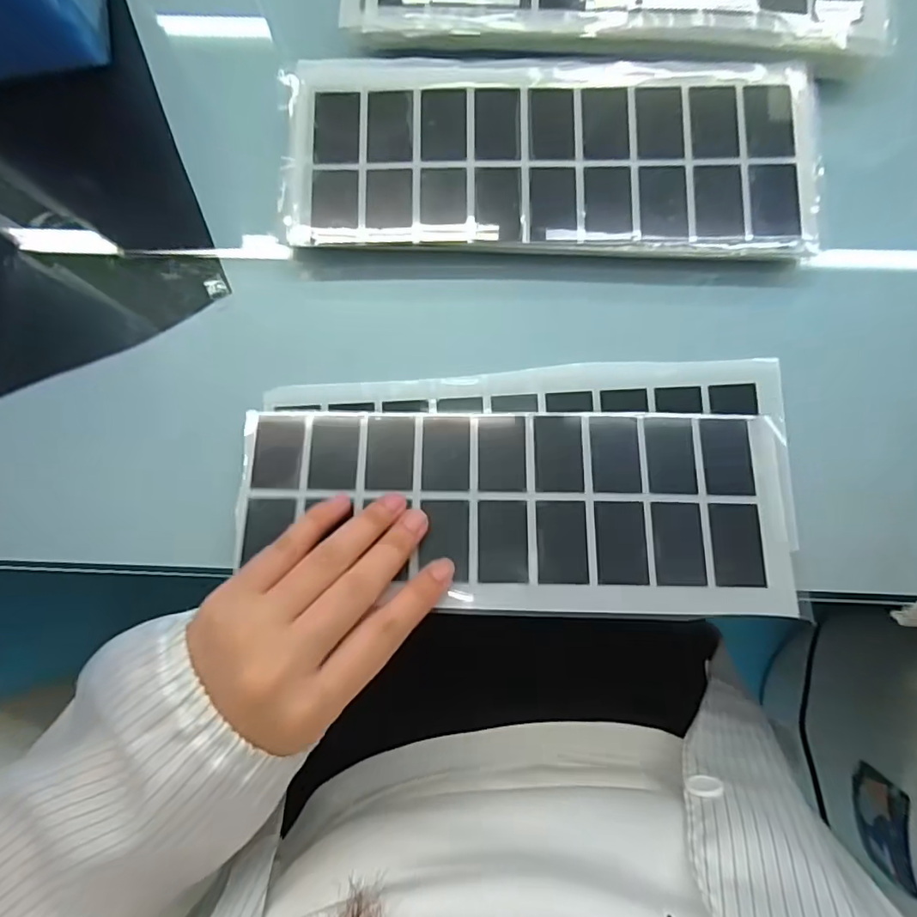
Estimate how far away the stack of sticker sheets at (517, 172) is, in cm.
28.2
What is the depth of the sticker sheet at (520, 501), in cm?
26.4
